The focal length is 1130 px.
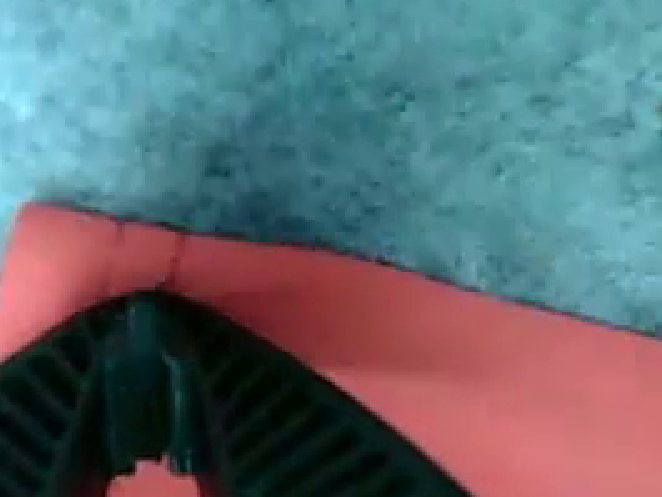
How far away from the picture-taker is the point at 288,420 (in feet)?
0.356

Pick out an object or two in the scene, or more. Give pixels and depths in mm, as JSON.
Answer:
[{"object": "red shirt", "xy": [510, 428], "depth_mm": 136}]

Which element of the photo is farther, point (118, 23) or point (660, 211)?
point (660, 211)

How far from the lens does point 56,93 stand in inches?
4.25

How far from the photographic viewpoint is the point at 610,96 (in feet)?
0.378

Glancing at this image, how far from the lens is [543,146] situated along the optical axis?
0.388ft

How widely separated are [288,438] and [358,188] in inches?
1.10

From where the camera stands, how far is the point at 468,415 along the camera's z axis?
134 mm

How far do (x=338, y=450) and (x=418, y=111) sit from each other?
0.034 m

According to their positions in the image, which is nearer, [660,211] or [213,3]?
[213,3]

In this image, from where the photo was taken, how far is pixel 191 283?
0.397 feet

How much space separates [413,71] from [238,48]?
17mm

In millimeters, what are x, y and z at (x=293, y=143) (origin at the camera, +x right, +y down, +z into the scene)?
(-4, -11, 115)

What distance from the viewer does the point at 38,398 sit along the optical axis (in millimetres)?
110

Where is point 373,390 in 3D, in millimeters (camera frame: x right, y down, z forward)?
(5, 16, 130)

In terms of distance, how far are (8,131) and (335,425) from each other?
4.3cm

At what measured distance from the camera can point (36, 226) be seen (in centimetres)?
11.6
